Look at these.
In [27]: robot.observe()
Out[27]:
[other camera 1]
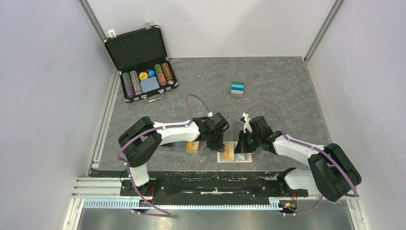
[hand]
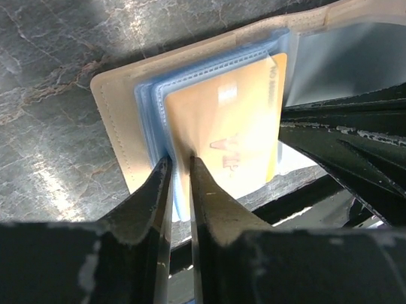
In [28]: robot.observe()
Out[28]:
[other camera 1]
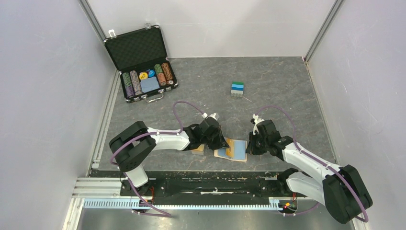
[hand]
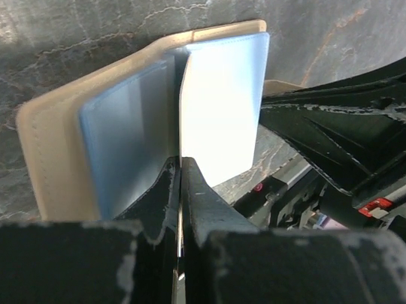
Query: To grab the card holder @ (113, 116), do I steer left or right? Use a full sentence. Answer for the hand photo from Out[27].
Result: For alignment with the card holder @ (113, 116), the direction of travel is left.
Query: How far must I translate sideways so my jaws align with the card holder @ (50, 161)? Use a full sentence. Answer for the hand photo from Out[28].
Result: The horizontal offset in the image from the tool tip to the card holder @ (50, 161) is 2.1 inches left.
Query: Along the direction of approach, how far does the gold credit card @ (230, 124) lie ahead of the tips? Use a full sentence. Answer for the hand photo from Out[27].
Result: The fingertips would come level with the gold credit card @ (230, 124) after a forward move of 0.5 inches.
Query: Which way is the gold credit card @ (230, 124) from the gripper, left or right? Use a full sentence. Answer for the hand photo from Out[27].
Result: Relative to the gripper, the gold credit card @ (230, 124) is on the right.
